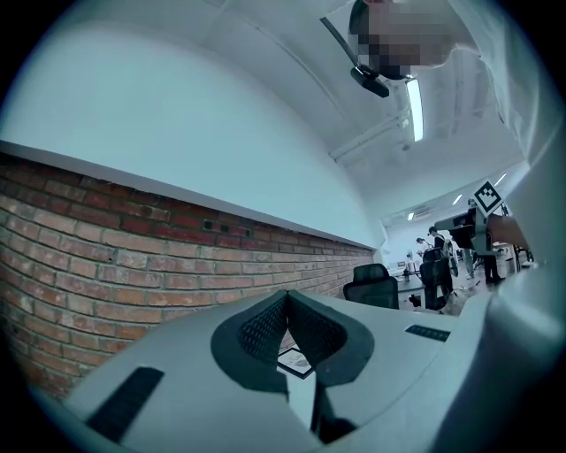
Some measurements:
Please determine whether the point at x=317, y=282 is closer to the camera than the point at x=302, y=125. yes
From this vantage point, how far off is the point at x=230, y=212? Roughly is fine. about 53 centimetres
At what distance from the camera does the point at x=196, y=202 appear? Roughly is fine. about 44 centimetres
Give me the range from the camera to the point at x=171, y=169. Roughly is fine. about 33 centimetres
